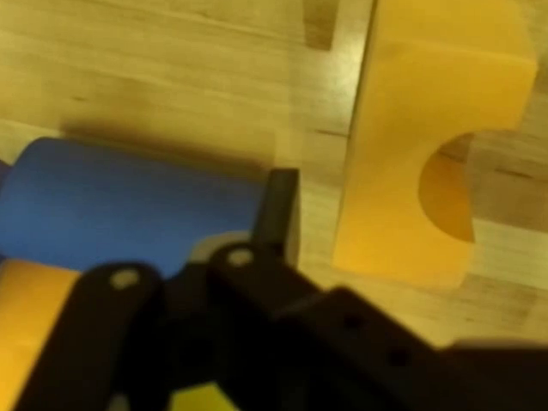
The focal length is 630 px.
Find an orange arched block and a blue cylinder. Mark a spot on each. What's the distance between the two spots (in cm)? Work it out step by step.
Orange arched block: pixel (450, 58), depth ≈ 13.9 cm
Blue cylinder: pixel (100, 205), depth ≈ 18.0 cm
Gap in the image plane ≈ 10.1 cm
Depth gap = 18.0 − 13.9 = 4.1 cm
Straight-line distance = √(gap in the image plane² + depth gap²) = √(10.1² + 4.1²) = 10.9 cm
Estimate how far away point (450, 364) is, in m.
0.081
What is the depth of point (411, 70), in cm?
14.1
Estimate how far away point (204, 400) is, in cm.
22.6
